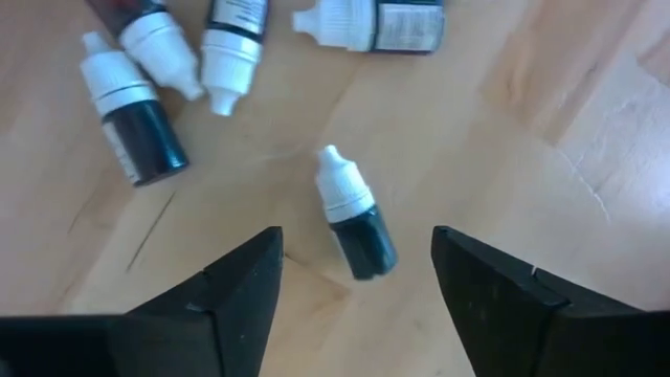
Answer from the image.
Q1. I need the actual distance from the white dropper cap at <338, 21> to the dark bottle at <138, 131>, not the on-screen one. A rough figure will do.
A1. 3 in

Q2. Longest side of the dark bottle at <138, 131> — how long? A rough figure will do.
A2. 2 in

